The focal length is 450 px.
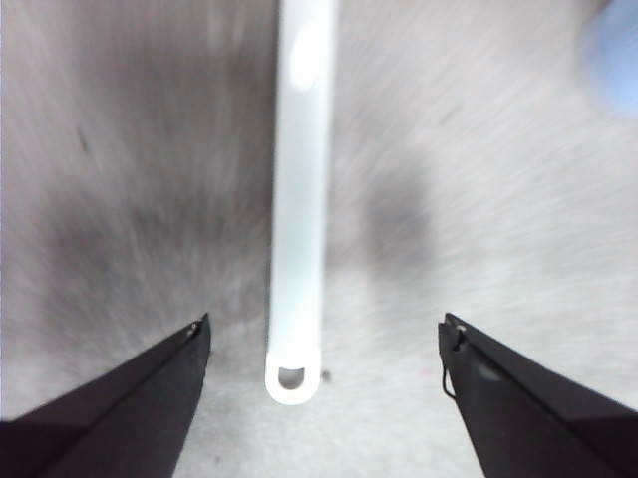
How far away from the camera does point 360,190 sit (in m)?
0.186

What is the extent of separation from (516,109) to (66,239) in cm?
19.3

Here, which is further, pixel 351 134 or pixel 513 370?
pixel 351 134

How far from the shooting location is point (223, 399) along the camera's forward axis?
16.8cm

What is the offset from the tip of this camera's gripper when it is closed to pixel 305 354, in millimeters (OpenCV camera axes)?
(-8, 16, 35)

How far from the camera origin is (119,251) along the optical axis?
16.1cm

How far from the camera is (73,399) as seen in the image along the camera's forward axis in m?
0.085

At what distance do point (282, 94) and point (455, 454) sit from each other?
0.530 ft

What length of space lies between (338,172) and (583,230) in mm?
122

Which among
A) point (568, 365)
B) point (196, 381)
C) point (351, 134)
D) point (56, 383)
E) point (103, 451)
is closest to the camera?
point (103, 451)

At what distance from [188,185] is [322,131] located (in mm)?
53

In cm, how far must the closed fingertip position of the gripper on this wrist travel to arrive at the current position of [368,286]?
5.5

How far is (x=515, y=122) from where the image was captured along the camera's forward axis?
0.207m

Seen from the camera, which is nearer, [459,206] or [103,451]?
[103,451]

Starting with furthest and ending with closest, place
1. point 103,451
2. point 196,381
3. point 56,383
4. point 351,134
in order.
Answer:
point 351,134 > point 56,383 > point 196,381 > point 103,451

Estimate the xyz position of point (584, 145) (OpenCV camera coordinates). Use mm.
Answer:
(122, -45, 216)

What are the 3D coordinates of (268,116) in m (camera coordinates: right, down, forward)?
(-0.023, -0.049, 0.178)

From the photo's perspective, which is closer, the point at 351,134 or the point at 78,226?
the point at 78,226

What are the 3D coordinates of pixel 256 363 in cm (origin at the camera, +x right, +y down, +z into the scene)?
(-2.7, 4.7, 17.2)

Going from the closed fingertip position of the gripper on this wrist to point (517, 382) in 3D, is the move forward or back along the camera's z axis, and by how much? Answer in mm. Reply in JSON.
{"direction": "back", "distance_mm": 42}

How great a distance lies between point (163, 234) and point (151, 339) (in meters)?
0.038

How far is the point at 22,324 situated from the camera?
6.01 inches

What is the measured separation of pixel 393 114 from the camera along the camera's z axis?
191 millimetres

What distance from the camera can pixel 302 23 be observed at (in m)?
0.161

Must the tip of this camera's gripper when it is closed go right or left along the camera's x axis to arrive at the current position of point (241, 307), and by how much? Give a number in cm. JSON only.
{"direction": "left", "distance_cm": 3.2}

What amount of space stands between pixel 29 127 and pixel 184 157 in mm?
52

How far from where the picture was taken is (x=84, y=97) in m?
0.161
